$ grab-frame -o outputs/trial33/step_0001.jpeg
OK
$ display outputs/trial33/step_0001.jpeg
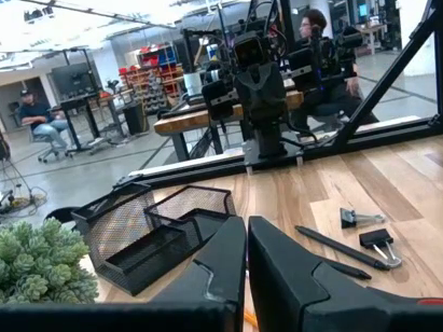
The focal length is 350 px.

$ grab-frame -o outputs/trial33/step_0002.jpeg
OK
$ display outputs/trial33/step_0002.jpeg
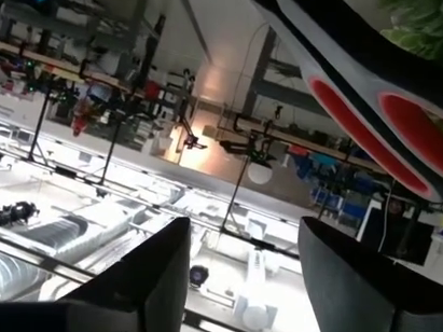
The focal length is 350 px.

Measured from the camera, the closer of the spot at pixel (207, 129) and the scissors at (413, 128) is the scissors at (413, 128).
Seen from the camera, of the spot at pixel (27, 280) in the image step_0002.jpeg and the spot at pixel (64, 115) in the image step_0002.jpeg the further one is the spot at pixel (64, 115) in the image step_0002.jpeg.
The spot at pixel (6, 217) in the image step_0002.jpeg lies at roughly 135 inches from the camera.
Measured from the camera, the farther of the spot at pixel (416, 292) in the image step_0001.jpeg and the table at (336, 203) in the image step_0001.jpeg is the table at (336, 203) in the image step_0001.jpeg.
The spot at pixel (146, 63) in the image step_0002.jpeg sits 139 inches from the camera.
